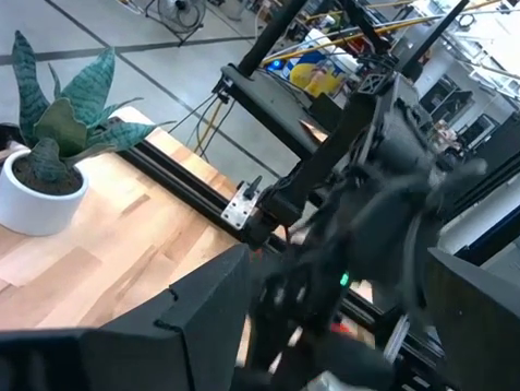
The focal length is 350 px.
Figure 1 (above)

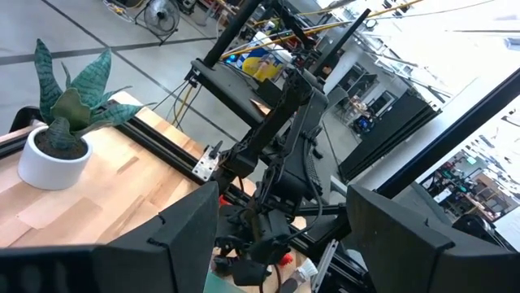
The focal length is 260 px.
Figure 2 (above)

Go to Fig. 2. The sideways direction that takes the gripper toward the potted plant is left.
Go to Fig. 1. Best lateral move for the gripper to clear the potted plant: right.
